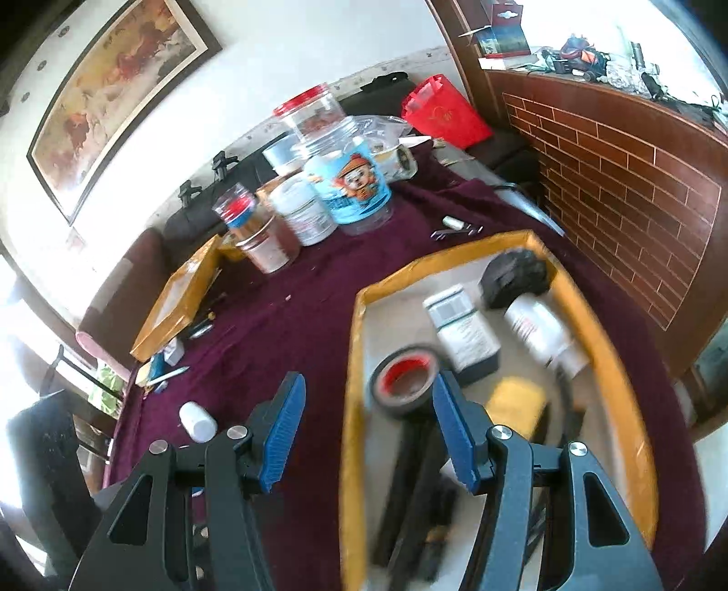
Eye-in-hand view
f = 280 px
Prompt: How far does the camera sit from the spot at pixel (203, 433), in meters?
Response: It's 0.274 m away.

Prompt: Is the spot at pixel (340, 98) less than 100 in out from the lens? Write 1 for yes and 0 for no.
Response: 1

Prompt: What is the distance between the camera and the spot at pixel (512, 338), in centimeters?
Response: 20.5 cm.

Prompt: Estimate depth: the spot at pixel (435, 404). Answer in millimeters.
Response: That's 108 mm.

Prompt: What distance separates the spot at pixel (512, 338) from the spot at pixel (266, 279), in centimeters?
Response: My estimate is 38.7 cm.

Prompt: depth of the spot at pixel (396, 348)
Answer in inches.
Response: Somewhere near 10.2 in.

